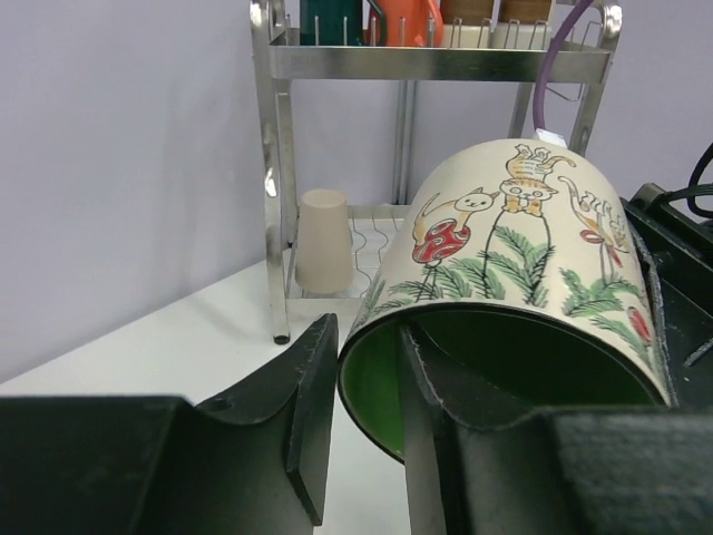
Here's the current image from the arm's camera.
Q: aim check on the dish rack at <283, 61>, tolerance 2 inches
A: Nope
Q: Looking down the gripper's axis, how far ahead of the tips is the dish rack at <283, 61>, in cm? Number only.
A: 35.5
